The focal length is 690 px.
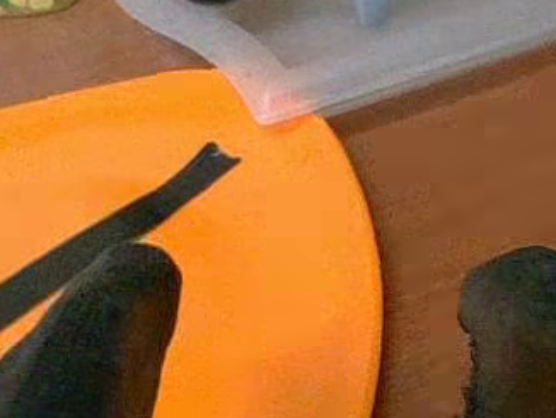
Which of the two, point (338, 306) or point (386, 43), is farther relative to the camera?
point (386, 43)

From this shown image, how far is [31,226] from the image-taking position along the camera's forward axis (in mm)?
225

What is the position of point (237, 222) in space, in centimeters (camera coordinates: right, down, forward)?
(-1.2, 0.4, 20.2)

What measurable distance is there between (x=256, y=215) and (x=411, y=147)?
54 millimetres

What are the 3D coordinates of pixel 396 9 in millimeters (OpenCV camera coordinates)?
(44, -75, 256)

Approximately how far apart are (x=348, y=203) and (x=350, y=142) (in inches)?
1.39

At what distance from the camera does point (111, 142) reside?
9.56 inches

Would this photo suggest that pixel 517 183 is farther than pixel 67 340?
Yes

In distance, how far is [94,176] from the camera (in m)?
0.235

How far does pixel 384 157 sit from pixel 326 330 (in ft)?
0.227

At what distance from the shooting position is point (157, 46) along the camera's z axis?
0.316 m

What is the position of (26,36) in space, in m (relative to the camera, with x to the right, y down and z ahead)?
(-0.136, -0.093, 0.363)

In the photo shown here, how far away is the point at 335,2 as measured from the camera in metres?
0.264

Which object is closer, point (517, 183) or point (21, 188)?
point (517, 183)

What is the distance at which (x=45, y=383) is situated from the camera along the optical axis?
67 millimetres

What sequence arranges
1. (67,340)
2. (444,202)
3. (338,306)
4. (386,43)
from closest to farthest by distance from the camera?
(67,340)
(338,306)
(444,202)
(386,43)

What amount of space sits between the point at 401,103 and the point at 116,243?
0.343ft

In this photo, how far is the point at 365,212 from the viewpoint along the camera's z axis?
0.622ft

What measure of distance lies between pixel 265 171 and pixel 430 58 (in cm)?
6.9

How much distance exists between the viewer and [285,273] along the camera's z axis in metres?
0.183

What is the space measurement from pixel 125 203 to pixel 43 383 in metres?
0.160

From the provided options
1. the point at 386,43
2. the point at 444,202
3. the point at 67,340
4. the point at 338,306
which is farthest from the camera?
the point at 386,43

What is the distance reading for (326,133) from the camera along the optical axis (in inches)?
8.44
